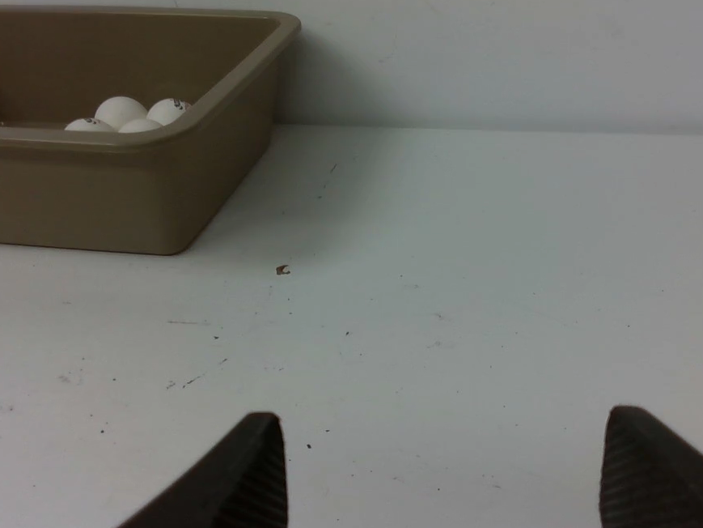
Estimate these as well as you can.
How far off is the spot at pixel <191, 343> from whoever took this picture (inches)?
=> Around 15.2in.
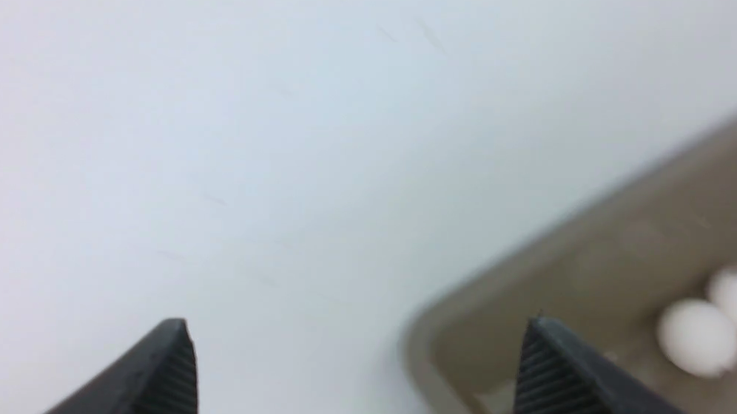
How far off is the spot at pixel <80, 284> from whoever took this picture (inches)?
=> Around 8.6in.
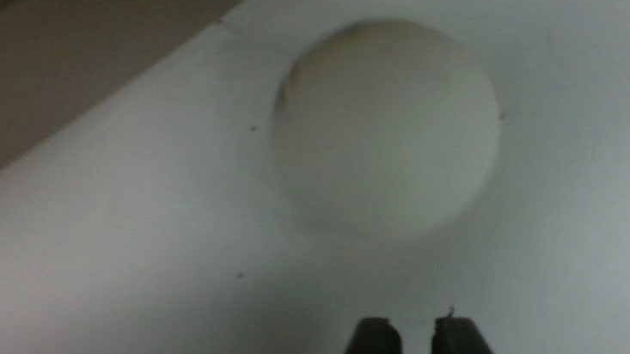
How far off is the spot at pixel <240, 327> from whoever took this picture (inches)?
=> Around 5.5in.
